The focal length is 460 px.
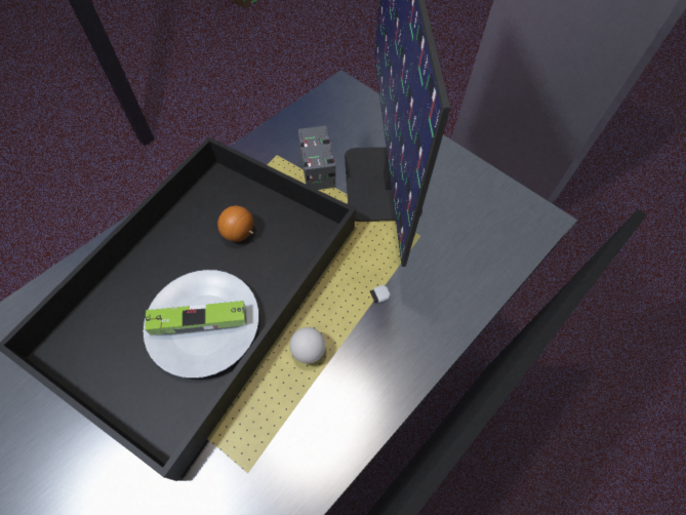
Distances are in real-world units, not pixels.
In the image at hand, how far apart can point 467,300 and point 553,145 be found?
43.69 inches

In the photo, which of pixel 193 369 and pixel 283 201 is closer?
pixel 193 369

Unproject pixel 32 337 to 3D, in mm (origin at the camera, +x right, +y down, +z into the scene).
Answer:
(-591, 151, 869)

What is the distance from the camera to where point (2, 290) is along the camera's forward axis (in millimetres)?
1962

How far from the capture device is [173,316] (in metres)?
0.87

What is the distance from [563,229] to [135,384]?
951 millimetres

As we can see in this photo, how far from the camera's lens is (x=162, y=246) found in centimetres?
100.8

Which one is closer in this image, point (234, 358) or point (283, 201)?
point (234, 358)

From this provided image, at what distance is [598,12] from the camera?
1.37 m

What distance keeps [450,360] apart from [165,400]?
21.13 inches

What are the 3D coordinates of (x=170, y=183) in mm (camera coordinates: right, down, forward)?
(-384, -166, 1017)

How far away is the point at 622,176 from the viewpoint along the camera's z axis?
2341 mm

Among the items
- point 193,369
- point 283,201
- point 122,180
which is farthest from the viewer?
point 122,180

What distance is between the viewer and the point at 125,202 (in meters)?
2.21

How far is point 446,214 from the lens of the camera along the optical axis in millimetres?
1070

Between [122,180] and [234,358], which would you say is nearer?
[234,358]

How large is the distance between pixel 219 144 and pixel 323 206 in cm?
29.0

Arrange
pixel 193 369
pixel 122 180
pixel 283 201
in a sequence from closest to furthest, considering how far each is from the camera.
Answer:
1. pixel 193 369
2. pixel 283 201
3. pixel 122 180

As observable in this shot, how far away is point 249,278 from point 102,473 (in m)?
0.43

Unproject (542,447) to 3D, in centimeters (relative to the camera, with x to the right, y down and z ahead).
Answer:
(71.5, 68.0, 170.7)

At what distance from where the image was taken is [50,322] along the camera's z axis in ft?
2.93

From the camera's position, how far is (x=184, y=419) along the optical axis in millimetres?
832

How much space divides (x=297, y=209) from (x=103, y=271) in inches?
17.14
